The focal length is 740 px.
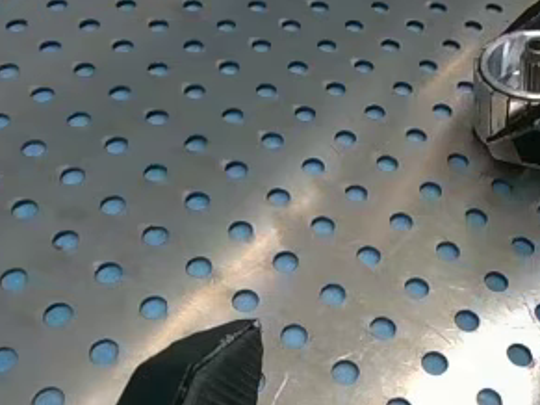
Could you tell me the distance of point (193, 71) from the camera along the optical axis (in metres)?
0.276

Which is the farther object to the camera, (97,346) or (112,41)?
(112,41)

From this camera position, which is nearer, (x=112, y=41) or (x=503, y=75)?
(x=503, y=75)

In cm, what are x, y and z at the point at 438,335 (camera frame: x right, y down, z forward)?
(4.9, 3.9, 20.6)

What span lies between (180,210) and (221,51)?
7.8 cm

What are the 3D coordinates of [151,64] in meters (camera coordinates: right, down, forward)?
(-0.042, -0.050, 0.279)

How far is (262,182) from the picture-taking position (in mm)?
242

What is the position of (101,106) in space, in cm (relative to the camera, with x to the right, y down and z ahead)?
(-5.7, -3.2, 26.4)

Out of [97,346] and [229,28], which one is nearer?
[97,346]

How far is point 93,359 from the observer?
0.675ft

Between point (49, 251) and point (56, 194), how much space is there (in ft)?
0.071

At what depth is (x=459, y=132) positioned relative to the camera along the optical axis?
0.256m

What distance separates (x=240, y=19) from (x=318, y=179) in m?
0.088

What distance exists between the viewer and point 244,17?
0.976 ft

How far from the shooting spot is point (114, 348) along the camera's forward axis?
0.207 meters

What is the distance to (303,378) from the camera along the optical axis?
200 mm

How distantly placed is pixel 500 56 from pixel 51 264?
5.94 inches

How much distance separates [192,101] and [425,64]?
0.300ft

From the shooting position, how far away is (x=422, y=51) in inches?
11.30

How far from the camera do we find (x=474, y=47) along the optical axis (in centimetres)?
28.8

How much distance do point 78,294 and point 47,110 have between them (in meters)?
0.075
